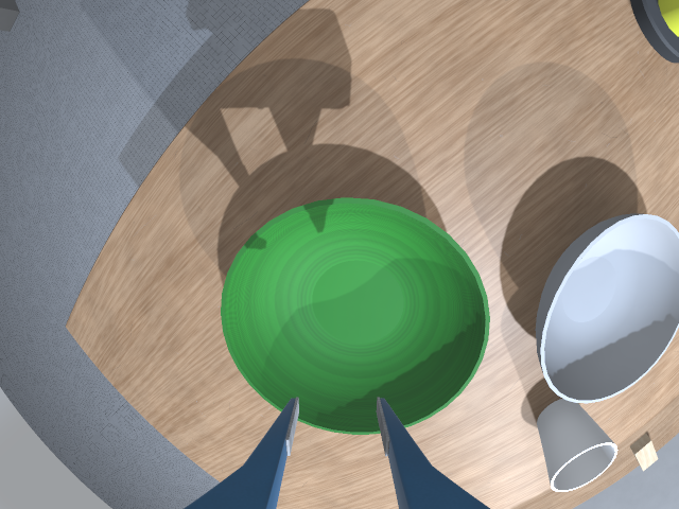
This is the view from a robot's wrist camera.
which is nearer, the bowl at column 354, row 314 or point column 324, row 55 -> Point column 324, row 55.
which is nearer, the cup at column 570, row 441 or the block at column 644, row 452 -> The cup.
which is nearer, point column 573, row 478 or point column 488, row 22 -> Point column 488, row 22.
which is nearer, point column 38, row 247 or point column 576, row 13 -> Point column 576, row 13.
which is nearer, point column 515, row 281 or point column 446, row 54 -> Point column 446, row 54.
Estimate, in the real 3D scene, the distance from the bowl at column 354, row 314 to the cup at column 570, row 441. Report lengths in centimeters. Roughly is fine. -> 23cm.
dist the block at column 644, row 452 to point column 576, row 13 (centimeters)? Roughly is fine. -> 54cm.
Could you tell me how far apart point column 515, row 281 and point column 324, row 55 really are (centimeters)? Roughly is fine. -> 23cm.
